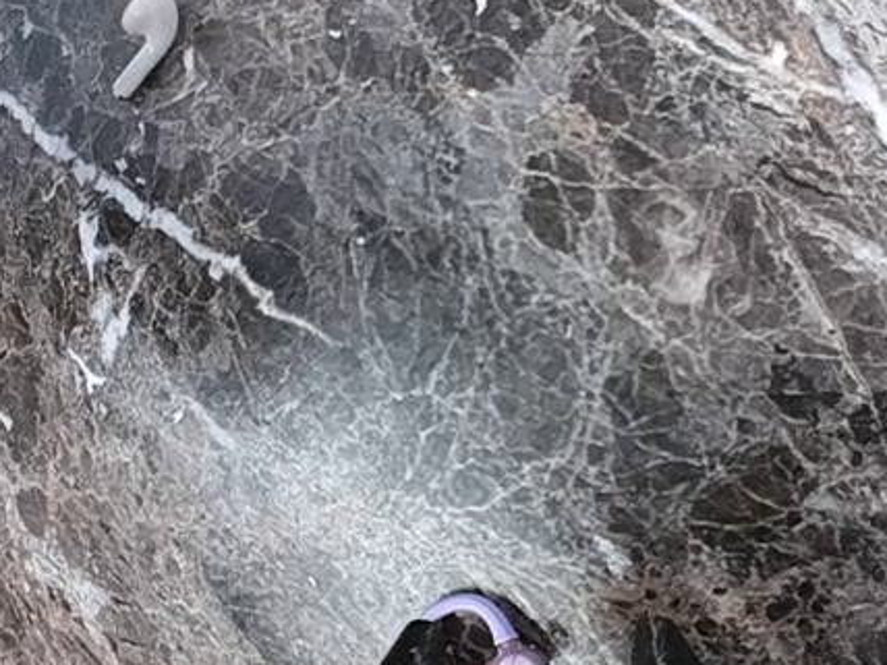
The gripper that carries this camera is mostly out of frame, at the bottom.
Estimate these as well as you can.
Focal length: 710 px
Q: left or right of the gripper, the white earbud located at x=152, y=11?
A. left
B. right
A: A
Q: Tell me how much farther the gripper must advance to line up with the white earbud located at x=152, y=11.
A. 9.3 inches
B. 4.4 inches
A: B
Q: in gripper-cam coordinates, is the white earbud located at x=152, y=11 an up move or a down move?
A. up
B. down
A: A
